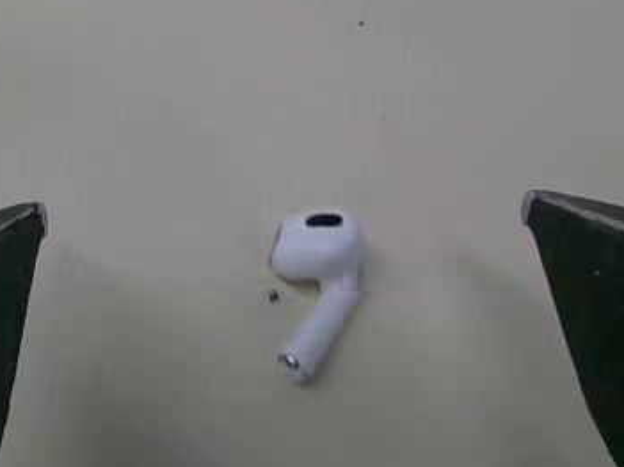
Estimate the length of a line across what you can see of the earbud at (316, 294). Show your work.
Real span ≈ 3.1 cm
Endpoints: (316, 210), (316, 373)
Span in the image = 373 - 210 = 163 px
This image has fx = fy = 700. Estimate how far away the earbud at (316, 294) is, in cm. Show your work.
Distance from the camera = focal length × real span / span in the image = 700 × 3.1 / 163 = 13.3 cm
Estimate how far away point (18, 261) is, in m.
0.092
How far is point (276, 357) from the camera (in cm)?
12.6
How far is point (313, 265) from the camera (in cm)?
13.2
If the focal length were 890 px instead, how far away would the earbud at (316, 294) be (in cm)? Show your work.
Distance from the camera = focal length × real span / span in the image = 890 × 3.1 / 163 = 16.9 cm
